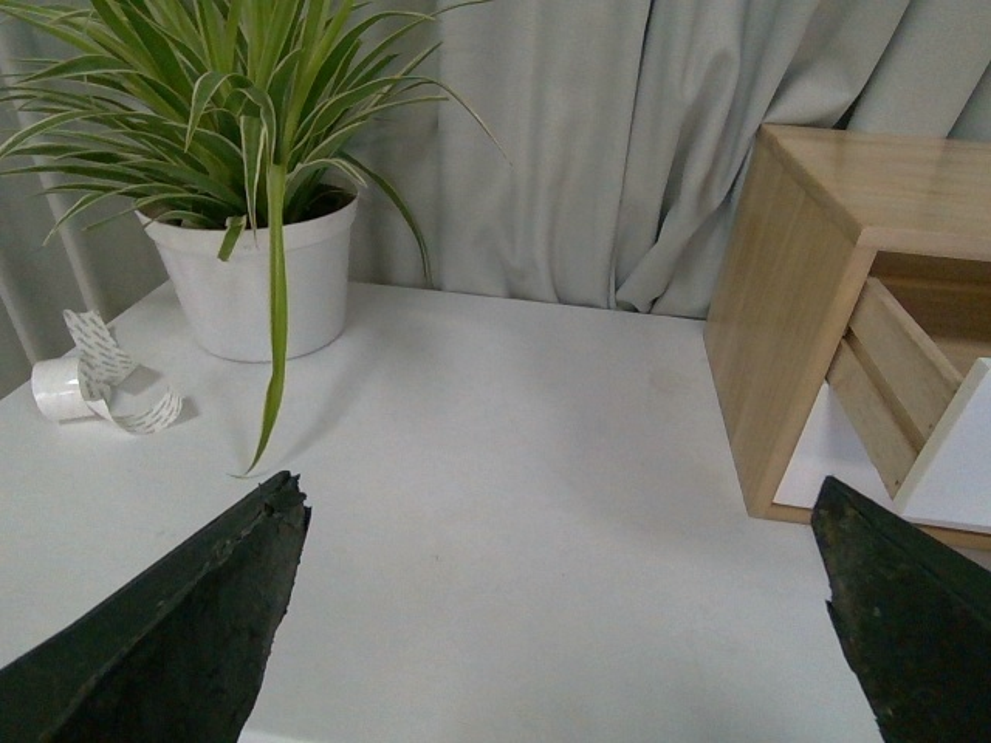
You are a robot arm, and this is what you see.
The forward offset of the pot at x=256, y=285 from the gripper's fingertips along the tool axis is 14.7 inches.
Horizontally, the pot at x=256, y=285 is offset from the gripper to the left.
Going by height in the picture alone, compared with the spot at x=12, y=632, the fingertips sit higher.
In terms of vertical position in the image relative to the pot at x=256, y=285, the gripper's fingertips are further down.
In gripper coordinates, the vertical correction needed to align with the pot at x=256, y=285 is 4.3 inches down.
